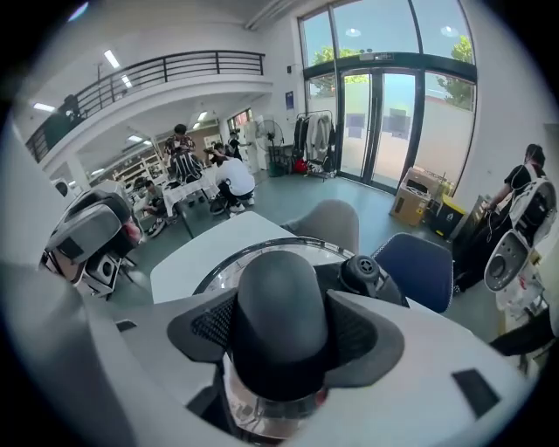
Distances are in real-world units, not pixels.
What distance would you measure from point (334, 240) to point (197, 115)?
750.8 cm

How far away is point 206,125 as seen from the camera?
16.476 ft

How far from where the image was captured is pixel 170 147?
1595 mm

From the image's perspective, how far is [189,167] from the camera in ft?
5.38

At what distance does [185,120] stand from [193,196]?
15.134 feet

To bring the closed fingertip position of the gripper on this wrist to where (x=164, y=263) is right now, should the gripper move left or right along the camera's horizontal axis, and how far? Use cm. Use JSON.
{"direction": "left", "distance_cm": 63.1}

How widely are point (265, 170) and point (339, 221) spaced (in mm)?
5019

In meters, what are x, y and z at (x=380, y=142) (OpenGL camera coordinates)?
(2.304, 1.994, -2.351)

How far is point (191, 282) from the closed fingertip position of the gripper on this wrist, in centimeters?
55.8

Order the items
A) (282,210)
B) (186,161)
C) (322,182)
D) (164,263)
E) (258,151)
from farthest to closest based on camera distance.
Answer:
(258,151)
(322,182)
(282,210)
(186,161)
(164,263)

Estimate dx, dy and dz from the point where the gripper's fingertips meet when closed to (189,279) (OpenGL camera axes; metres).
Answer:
(-0.393, -0.174, -0.378)

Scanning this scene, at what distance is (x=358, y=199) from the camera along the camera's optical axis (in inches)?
105.76

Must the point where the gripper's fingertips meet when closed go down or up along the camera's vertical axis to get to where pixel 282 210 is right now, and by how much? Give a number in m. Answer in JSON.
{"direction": "up", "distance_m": 0.390}

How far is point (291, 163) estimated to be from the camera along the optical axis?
4321mm

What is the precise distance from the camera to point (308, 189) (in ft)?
10.76

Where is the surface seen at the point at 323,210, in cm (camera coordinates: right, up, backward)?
(27.1, 10.9, -83.4)

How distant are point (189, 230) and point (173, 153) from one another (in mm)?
1319

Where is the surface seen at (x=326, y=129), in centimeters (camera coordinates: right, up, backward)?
(112.0, 248.8, -280.4)

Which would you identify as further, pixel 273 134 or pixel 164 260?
pixel 273 134

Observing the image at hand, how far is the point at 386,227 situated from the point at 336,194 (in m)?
1.37

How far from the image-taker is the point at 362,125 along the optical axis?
2.44m

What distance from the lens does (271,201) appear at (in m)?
2.97

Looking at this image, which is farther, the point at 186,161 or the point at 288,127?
the point at 288,127

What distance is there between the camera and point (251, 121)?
13.795 feet

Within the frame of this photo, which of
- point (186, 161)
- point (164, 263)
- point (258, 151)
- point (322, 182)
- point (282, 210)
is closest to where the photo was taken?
point (164, 263)

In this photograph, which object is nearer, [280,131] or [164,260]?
[164,260]

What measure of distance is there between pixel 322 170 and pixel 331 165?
312mm
